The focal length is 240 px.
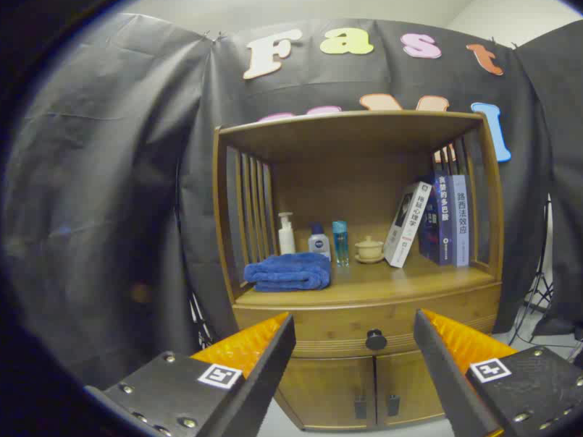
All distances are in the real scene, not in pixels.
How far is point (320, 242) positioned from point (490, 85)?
109.4cm

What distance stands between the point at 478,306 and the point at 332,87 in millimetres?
932

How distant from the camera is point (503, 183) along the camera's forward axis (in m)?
0.64

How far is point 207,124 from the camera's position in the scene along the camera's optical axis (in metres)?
0.84

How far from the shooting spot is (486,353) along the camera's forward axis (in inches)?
2.31

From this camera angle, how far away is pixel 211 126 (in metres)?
0.84

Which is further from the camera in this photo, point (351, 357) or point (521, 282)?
point (521, 282)

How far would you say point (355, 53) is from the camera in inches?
29.44

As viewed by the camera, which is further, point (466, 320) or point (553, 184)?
point (553, 184)

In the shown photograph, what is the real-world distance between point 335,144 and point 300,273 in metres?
0.37

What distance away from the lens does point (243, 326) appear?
425mm

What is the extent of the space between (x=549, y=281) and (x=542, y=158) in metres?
0.75

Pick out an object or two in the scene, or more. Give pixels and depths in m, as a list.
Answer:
- wooden cabinet (360, 244): 0.634 m
- counter (392, 284): 0.435 m

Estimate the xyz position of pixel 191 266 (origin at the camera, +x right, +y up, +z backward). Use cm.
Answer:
(-39.0, -19.9, -83.2)

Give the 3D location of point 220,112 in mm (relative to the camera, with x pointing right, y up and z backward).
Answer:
(-317, 484, -852)

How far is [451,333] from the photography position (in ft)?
0.28

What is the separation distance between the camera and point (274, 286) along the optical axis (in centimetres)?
47.9

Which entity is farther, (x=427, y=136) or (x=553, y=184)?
(x=553, y=184)
